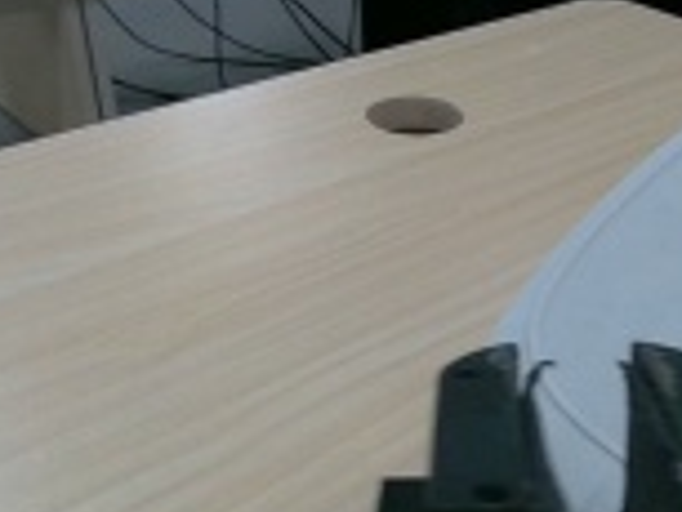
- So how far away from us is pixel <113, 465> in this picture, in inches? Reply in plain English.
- Measured from the camera, pixel <113, 465> is 11.3 inches away.
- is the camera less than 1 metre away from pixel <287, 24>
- No
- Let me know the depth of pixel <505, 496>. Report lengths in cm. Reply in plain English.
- Seen from the camera, pixel <505, 496> lies at a depth of 7.7 centimetres.
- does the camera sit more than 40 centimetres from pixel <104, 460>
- No
